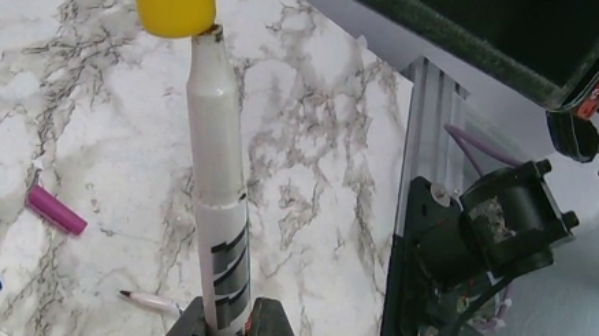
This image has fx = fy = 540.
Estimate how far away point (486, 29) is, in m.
0.089
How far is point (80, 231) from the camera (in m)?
0.355
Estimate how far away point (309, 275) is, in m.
0.457
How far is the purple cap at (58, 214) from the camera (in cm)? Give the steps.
Actual size ≈ 4.1 cm
Endpoints: (29, 192), (81, 231)
Size in pixels = sqrt((81 - 29)^2 + (231 - 192)^2) = 65 px
Distance from the camera = focal length * actual size / size in pixels = 540 * 4.1 / 65 = 34.1 cm
